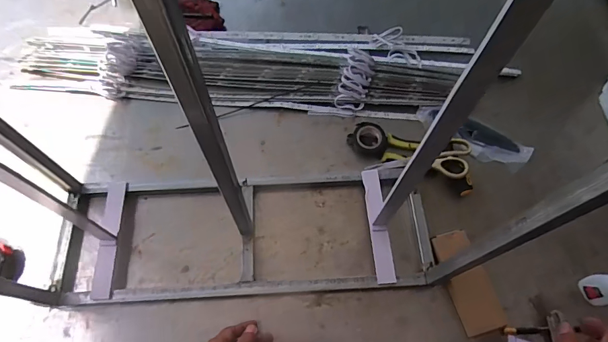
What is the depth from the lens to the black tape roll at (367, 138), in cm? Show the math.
Edge pixels: (346, 140), (388, 140)
Physical size parallel to the image plane ≈ 7.7 cm
Size in the image = 388 − 346 = 42 px
Focal length ≈ 380 px
Distance = focal length × physical size / size in the image = 380 × 7.7 / 42 = 69.7 cm
